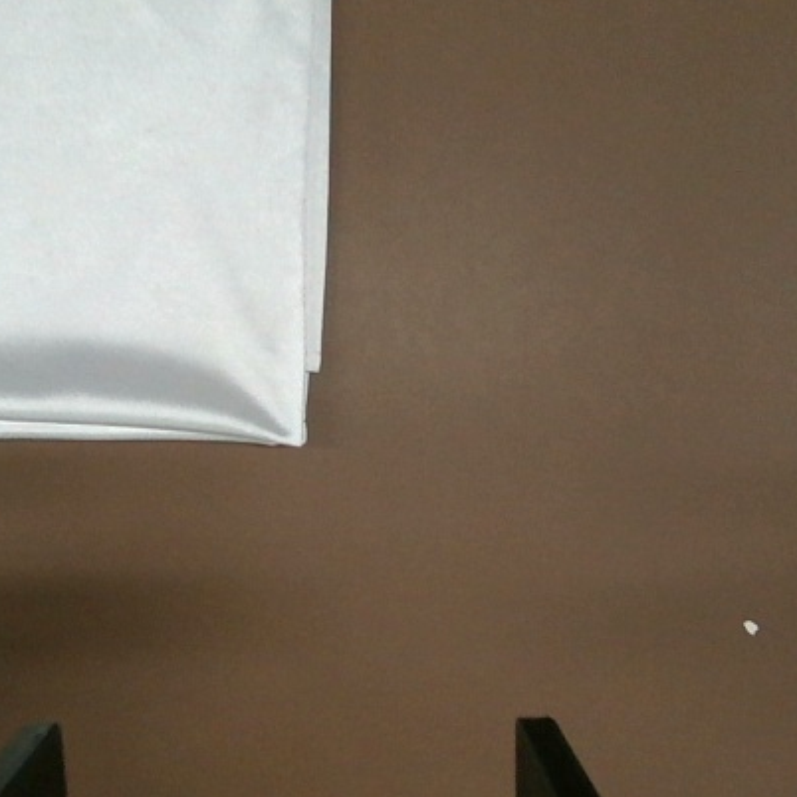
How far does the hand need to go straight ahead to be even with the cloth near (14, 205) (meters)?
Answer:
0.223 meters forward.
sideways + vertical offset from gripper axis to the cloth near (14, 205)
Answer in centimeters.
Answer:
Go 14.5 centimeters to the left and 15.3 centimeters up.
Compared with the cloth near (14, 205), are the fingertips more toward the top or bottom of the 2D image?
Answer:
The fingertips are closer to the bottom edge than the cloth near (14, 205).
